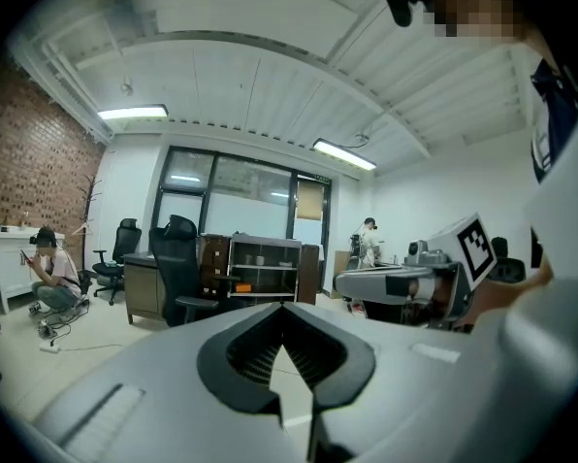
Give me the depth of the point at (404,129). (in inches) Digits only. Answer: 57
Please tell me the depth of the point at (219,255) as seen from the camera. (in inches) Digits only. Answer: 50
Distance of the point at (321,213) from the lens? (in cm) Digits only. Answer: 309
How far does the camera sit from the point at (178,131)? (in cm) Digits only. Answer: 178
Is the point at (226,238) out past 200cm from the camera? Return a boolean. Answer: False
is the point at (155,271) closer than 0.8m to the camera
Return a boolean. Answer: False
